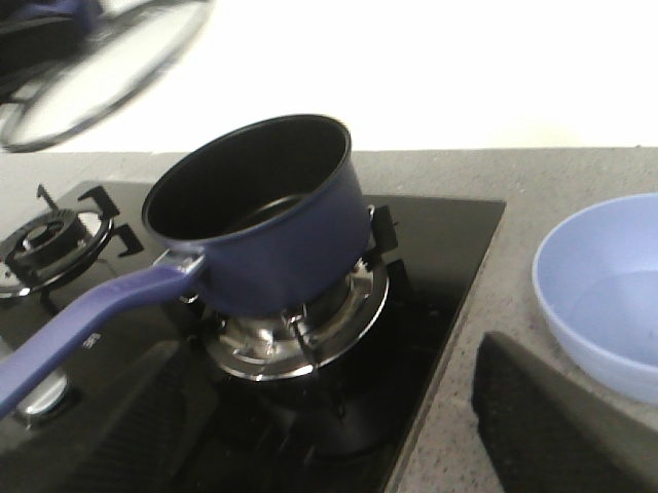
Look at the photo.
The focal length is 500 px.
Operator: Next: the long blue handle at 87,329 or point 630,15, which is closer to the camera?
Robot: long blue handle at 87,329
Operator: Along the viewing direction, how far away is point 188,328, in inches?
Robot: 18.2
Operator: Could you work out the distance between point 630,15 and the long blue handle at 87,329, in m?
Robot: 0.478
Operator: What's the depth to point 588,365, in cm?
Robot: 29.2
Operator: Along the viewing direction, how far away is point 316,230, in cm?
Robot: 33.9
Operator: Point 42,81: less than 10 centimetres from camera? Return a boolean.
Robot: False
